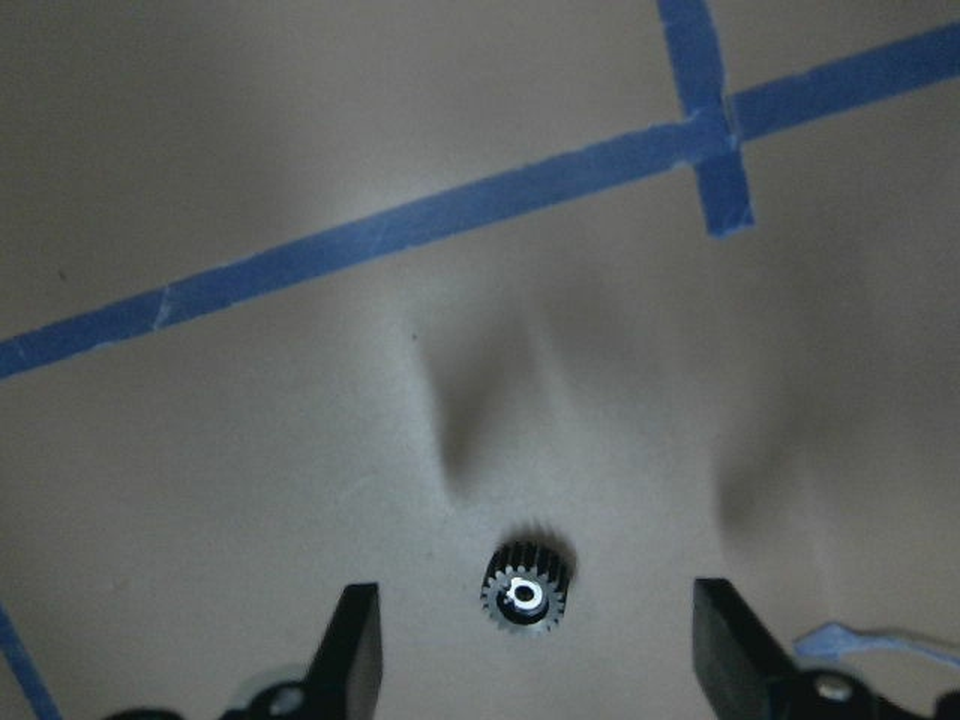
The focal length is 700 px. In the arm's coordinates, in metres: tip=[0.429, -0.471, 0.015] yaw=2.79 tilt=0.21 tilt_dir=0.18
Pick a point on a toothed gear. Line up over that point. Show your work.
Toothed gear: at (528, 578)
Where the gripper would land: (542, 572)
Gap right in the image ~ -0.003 m
Gap up in the image ~ -0.002 m
Image right, in the arm's axes = (cos(yaw), sin(yaw)) = (cos(2.79), sin(2.79)) = (-0.939, 0.344)
Image up, in the arm's axes = (-sin(yaw), cos(yaw)) = (-0.344, -0.939)
Move = gap right * image right + gap up * image up = -0.003 * (-0.939, 0.344) + (-0.002) * (-0.344, -0.939) = (0.004, 0.001) m
Target = tip + move = (0.429, -0.471) + (0.004, 0.001) = (0.433, -0.470) m
Length of the move = sqrt(0.004**2 + 0.001**2) = 0.004 m
Lined up before the move (within 0.02 m)? 0.004 < 0.02, so yes
